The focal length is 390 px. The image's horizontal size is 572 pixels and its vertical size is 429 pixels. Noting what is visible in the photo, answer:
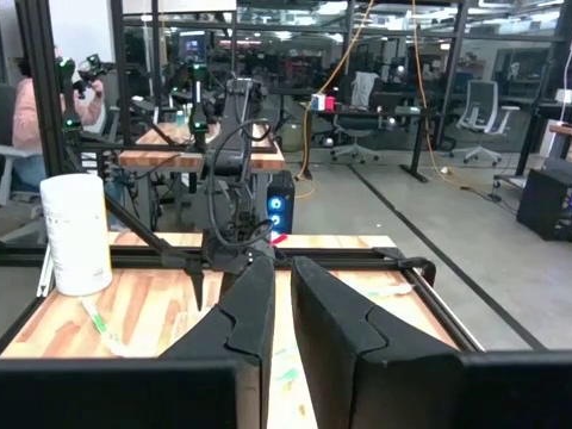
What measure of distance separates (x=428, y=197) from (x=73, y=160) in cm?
360.2

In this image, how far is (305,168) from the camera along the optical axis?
434.0 centimetres

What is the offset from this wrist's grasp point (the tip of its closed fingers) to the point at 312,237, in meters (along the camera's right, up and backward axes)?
(0.065, -0.040, -0.879)

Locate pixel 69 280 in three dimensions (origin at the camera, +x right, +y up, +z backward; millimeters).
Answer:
(-400, -123, -683)

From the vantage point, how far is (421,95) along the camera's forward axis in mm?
4435

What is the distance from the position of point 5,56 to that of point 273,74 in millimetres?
2685

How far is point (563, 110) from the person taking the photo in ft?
11.685

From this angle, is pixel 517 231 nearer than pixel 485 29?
Yes

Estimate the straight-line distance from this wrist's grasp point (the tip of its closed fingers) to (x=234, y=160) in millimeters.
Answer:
539

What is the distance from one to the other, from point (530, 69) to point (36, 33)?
16.596 ft

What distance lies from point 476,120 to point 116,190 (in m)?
4.419

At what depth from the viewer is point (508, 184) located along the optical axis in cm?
411.7

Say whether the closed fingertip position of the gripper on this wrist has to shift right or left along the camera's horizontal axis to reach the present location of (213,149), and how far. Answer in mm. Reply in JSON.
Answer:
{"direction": "left", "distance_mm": 120}

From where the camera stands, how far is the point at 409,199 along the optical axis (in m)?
3.747

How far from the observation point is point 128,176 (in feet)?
6.070

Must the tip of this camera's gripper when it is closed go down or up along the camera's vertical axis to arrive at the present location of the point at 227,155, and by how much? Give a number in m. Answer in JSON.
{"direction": "up", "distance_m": 0.116}

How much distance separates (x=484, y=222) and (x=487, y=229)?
0.147m

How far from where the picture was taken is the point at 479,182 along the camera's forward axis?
4185 mm

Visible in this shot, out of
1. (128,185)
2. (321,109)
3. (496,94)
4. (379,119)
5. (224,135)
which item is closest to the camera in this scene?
(224,135)

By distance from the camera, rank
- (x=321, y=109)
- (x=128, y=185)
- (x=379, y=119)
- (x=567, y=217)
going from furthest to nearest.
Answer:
(x=379, y=119)
(x=321, y=109)
(x=567, y=217)
(x=128, y=185)

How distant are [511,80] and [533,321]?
137.98 inches

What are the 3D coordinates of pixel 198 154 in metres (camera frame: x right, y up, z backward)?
(-0.403, 0.276, -1.750)

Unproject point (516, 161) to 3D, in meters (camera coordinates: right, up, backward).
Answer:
(2.628, 0.609, -4.685)

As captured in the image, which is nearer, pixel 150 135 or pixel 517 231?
pixel 150 135

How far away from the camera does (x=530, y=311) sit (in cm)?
214.9

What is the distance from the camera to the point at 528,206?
3.262 metres

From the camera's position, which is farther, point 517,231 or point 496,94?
point 496,94
